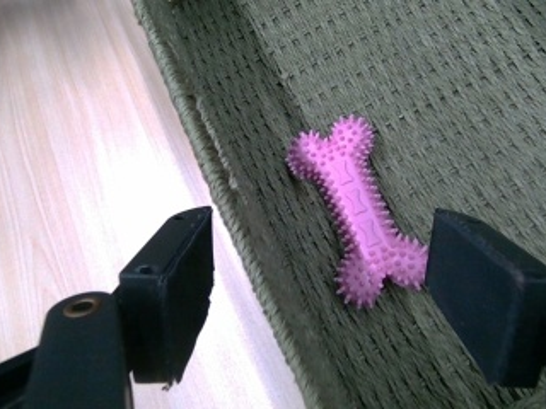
What depth does the camera see point (270, 132) at? [mm]
Answer: 280 mm
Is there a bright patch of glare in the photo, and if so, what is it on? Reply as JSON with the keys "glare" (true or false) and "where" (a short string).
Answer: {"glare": true, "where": "the smooth surface on the left"}
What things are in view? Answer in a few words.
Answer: Pink spiky bone toy, green woven mat, pale wood-look surface, black gripper
Is distance camera to the pink bone toy at pixel (357, 210) smaller than 300 mm? (yes/no)
Answer: Yes
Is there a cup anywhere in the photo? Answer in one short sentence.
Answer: No, there is no cup in view.
